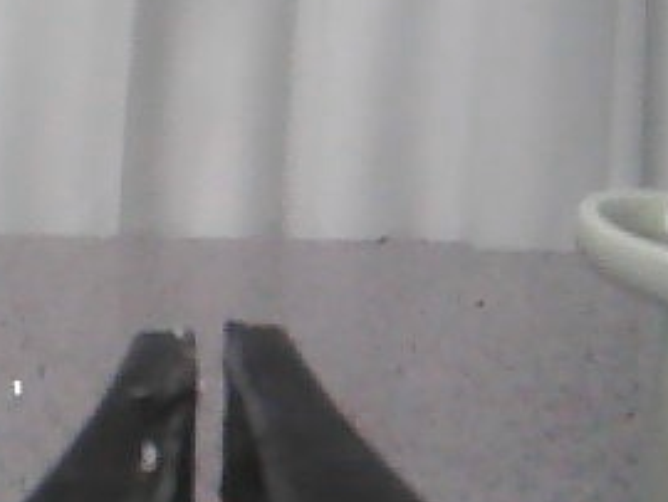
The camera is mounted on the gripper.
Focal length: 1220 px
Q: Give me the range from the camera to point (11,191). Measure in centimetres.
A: 68 centimetres
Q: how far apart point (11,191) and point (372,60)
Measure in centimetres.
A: 22 centimetres
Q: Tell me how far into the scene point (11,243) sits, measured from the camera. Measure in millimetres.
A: 676 millimetres
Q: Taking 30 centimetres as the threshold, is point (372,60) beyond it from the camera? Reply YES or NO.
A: YES
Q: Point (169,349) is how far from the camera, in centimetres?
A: 12 centimetres
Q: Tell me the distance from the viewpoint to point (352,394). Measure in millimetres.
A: 504 millimetres
